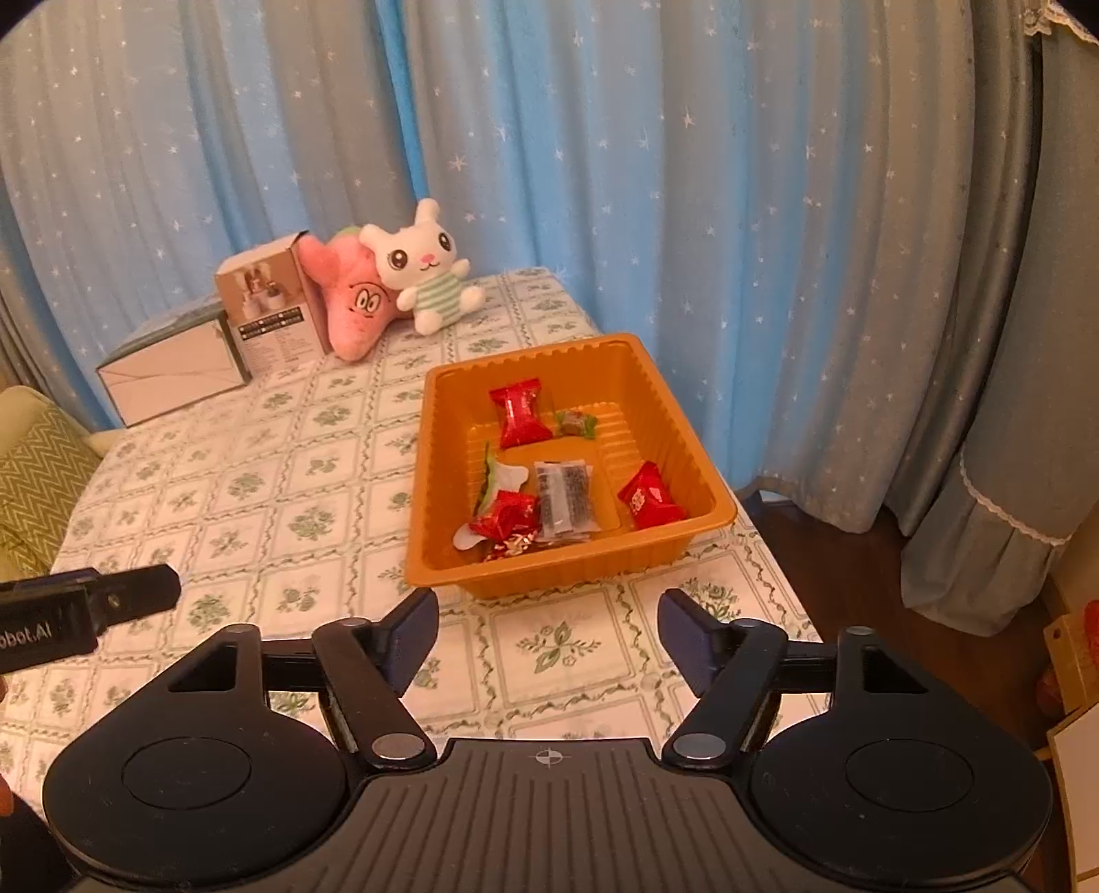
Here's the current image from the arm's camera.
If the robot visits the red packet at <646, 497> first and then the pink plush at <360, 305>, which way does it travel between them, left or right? left
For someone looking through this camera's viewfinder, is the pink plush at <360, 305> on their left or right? left
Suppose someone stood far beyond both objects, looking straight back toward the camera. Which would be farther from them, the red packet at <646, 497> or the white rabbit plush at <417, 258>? the red packet
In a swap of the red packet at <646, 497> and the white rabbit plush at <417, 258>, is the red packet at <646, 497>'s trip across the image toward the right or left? left
